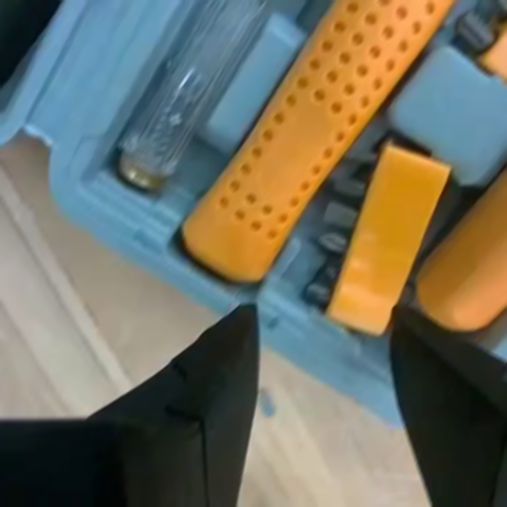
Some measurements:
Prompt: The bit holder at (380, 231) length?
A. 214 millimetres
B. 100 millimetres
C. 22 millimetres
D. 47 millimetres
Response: D. 47 millimetres

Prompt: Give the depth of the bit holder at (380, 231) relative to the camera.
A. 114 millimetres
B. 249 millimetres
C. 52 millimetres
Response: A. 114 millimetres

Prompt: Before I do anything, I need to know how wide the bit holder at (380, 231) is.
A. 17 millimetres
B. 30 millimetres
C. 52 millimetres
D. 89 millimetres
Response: A. 17 millimetres

